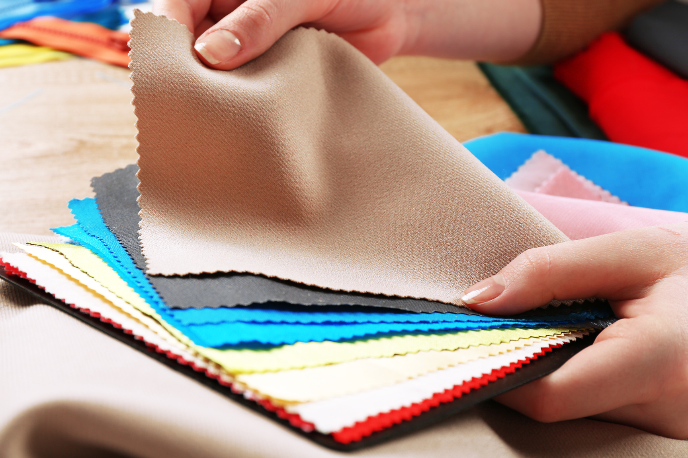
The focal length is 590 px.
| the gray fabric swatch at (247, 284) z-depth | 18.6 cm. |
| the red fabric swatch at (427, 404) depth (from camera) | 16.8 cm. |
